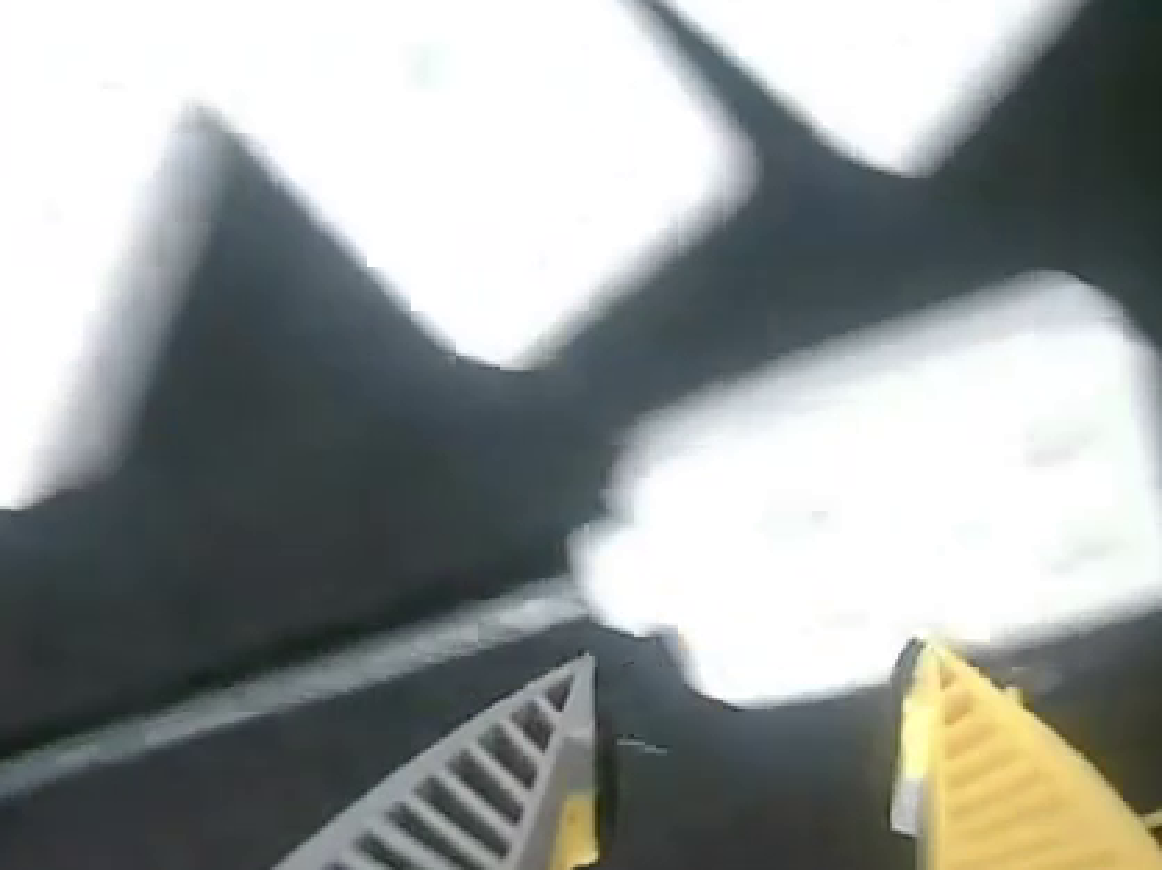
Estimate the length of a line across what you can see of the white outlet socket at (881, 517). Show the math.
Physical size ≈ 3.5 cm
Edge pixels: (831, 340), (916, 637)
Size in the image = √((916 - 831)² + (637 - 340)²) = 309 px
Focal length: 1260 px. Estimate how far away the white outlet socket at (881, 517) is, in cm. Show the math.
Depth = focal length · physical size / size in the image = 1260 · 3.5 / 309 = 14.3 cm
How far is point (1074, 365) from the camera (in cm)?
13.2
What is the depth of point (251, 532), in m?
0.139
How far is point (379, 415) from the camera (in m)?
0.135
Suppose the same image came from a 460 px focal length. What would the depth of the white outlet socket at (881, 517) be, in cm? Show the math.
Depth = focal length · physical size / size in the image = 460 · 3.5 / 309 = 5.2 cm
